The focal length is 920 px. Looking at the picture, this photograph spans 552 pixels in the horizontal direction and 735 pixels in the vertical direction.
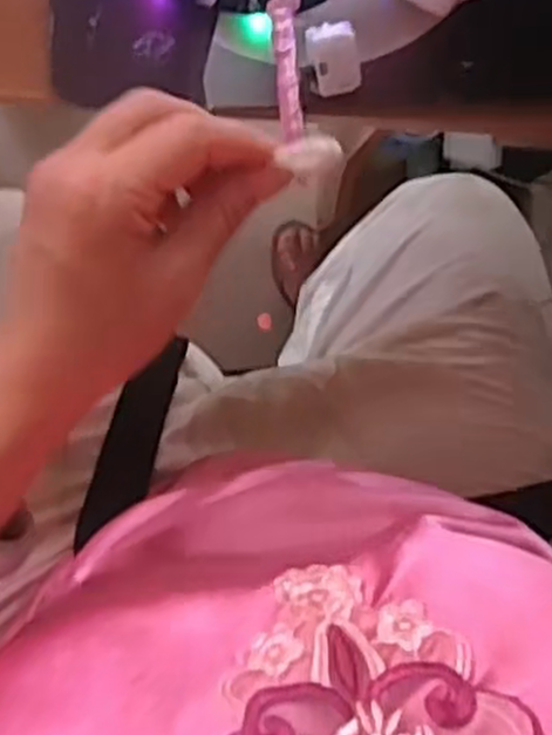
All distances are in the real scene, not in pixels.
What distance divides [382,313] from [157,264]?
347 millimetres

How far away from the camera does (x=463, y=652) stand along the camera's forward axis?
284 millimetres

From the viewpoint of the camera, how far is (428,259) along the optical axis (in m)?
0.621

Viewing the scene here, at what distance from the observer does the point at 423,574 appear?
31.4 centimetres

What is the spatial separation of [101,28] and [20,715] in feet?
0.809

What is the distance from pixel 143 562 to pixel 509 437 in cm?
30.4

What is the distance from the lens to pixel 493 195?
644mm

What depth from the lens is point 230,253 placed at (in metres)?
1.069

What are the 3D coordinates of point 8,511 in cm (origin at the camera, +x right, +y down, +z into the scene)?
(-9.3, 4.8, 33.0)

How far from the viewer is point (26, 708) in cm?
28.5

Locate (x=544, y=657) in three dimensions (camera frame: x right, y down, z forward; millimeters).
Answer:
(76, 79, 282)

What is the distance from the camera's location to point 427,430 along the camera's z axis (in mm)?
601

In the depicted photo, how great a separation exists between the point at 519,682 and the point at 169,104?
7.97 inches

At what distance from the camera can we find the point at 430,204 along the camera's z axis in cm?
64.8

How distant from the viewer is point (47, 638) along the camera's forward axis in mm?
311

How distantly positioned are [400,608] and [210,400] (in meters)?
0.309

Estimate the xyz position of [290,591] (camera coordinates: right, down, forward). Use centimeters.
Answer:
(0.4, 6.8, 31.0)
